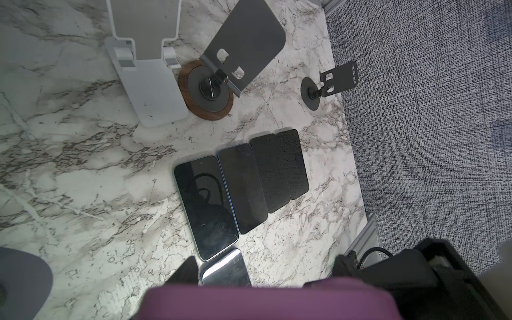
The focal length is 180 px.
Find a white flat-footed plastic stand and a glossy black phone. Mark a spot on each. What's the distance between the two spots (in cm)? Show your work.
White flat-footed plastic stand: at (144, 21), depth ≈ 18.1 cm
Glossy black phone: at (201, 187), depth ≈ 27.8 cm
Difference in the image plane ≈ 17.0 cm
Depth difference = 27.8 − 18.1 = 9.7 cm
Distance = √(difference in the image plane² + depth difference²) = √(17.0² + 9.7²) = 19.6 cm
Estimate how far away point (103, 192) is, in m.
0.212
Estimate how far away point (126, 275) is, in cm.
21.8
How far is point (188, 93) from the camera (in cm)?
27.7
